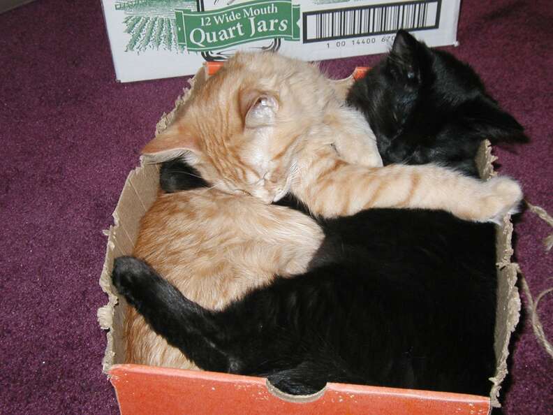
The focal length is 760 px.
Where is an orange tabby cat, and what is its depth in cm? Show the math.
Pixel: (307, 148)
Edges: (181, 112), (511, 209)
Size in the image = √((511 − 181)² + (209 − 112)²) = 344 px
True size ≈ 31.8 cm
Depth = focal length × true size ÷ size in the image = 760 × 31.8 ÷ 344 = 70.3 cm
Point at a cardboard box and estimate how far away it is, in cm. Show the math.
Pixel: (258, 390)
Edges: (98, 314), (506, 366)
Size in the image = √((506 − 98)² + (366 − 314)²) = 411 px
True size ≈ 29.2 cm
Depth = focal length × true size ÷ size in the image = 760 × 29.2 ÷ 411 = 54.0 cm
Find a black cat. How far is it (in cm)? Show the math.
Pixel: (366, 260)
Edges: (255, 372), (509, 115)
Size in the image = √((509 − 255)² + (372 − 115)²) = 361 px
True size ≈ 28.9 cm
Depth = focal length × true size ÷ size in the image = 760 × 28.9 ÷ 361 = 60.8 cm
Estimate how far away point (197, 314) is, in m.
0.597
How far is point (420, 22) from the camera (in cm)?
94.5
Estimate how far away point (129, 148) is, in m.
0.897
